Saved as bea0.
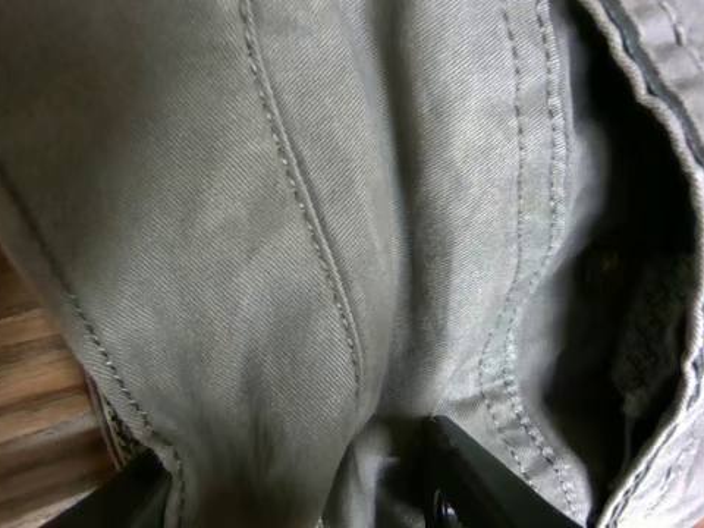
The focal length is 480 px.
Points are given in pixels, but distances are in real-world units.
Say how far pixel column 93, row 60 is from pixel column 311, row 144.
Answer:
Measured in 3D, the distance from pixel column 93, row 60 to pixel column 311, row 144 is 0.032 m.
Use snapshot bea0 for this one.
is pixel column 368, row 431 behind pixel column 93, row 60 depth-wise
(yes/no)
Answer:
yes
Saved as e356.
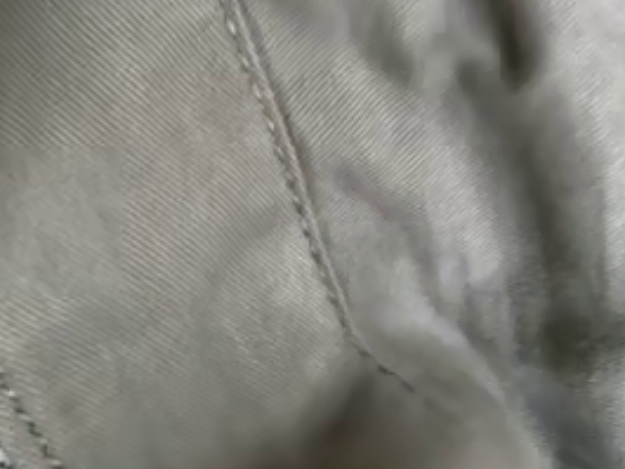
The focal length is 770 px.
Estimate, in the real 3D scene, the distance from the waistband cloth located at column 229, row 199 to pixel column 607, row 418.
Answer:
The segment joining the waistband cloth located at column 229, row 199 and pixel column 607, row 418 has a length of 0.087 m.
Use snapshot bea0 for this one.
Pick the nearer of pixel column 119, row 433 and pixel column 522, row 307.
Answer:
Pixel column 119, row 433 and pixel column 522, row 307 differ in depth, and the closer of them is pixel column 119, row 433.
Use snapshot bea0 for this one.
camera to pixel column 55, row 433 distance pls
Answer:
The camera is separated from pixel column 55, row 433 by 0.077 m.
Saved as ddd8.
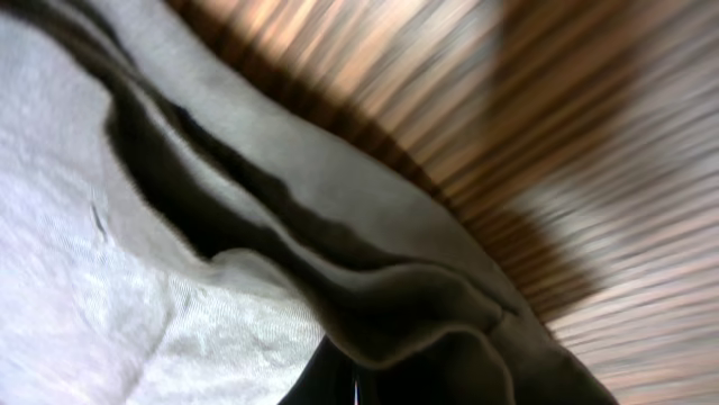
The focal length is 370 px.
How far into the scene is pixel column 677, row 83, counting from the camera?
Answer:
Looking through the camera, pixel column 677, row 83 is about 0.051 m away.
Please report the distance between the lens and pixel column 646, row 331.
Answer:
The photo places pixel column 646, row 331 at a depth of 0.076 m.
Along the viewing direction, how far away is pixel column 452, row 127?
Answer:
The depth at pixel column 452, row 127 is 0.065 m.
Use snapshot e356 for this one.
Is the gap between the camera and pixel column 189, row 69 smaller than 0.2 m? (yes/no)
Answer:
yes
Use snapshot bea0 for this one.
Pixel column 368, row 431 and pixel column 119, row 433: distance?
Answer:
The distance of pixel column 368, row 431 from pixel column 119, row 433 is about 0.046 m.
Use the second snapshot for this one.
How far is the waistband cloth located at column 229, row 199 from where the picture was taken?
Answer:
The photo places the waistband cloth located at column 229, row 199 at a depth of 0.092 m.
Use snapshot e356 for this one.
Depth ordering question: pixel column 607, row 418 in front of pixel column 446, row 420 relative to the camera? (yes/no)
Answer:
no
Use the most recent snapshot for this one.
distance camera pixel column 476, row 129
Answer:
Pixel column 476, row 129 has a depth from the camera of 0.064 m.
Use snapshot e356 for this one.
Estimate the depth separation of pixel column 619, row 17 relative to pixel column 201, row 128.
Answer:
The front-to-back separation from pixel column 201, row 128 back to pixel column 619, row 17 is 0.036 m.
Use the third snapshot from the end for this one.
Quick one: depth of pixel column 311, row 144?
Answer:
The camera sees pixel column 311, row 144 at a depth of 0.074 m.
